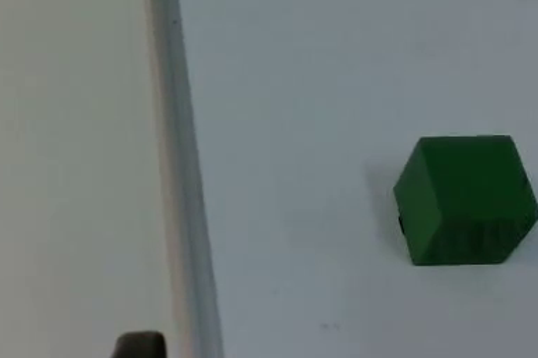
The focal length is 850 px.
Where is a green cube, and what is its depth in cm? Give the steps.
Location: (463, 194)
Edges: (398, 202), (534, 198)
Span in the image = √((534 - 398)² + (202 - 198)²) = 136 px
Actual span ≈ 6.8 cm
Depth = focal length · actual span / span in the image = 850 · 6.8 / 136 = 42.5 cm
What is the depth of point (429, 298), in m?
0.435
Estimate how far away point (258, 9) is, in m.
0.555
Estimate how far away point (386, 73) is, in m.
0.527
